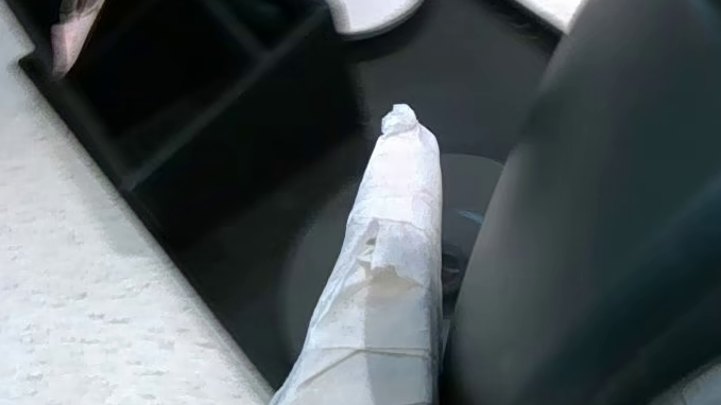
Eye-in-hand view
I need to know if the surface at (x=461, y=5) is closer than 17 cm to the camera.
nope
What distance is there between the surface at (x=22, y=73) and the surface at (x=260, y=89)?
roughly 217 mm
